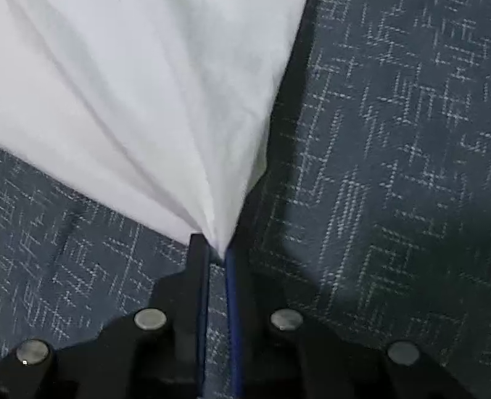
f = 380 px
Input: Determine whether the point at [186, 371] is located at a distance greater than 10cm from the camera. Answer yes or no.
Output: No
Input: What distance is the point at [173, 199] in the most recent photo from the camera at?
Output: 12.2cm
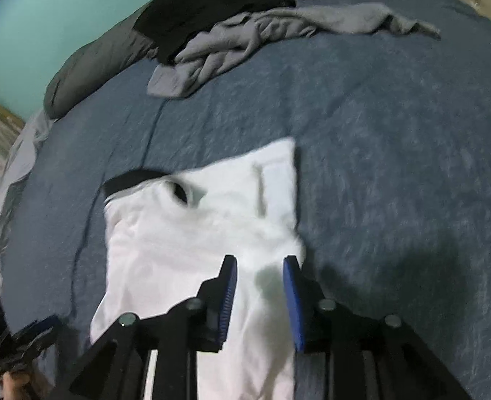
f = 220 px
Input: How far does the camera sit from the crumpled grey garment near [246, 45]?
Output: 33.5cm
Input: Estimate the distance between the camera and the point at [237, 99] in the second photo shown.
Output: 29.0cm
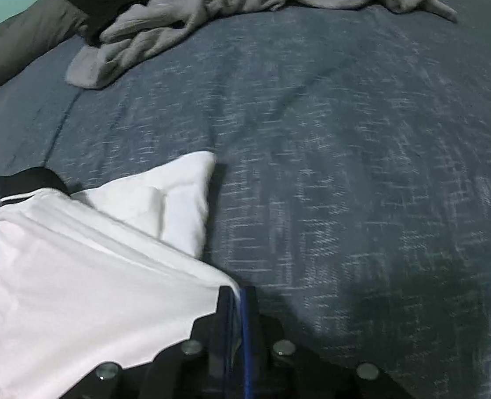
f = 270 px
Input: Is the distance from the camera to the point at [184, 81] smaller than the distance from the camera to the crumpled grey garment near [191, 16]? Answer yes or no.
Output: Yes
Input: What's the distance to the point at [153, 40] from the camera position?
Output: 31.0cm
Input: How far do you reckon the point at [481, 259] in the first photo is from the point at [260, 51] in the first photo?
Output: 10.3cm
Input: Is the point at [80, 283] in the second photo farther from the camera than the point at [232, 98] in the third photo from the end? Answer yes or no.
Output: Yes
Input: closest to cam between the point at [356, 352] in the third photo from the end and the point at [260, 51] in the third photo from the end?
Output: The point at [356, 352] in the third photo from the end
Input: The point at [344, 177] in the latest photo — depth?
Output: 15.6cm
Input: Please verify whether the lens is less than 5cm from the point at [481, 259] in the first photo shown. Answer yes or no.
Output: No
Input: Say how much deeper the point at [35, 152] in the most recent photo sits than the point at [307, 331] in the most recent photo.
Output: 15.8cm
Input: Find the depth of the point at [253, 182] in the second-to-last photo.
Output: 20.4cm
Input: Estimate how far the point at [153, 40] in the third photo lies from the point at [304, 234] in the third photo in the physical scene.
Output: 32.7cm
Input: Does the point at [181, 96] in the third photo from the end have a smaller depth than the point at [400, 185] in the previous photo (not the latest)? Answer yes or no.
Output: Yes
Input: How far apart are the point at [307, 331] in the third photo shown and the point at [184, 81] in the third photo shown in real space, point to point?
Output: 24.2cm
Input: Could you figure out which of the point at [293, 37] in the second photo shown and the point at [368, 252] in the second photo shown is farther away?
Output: The point at [293, 37] in the second photo shown
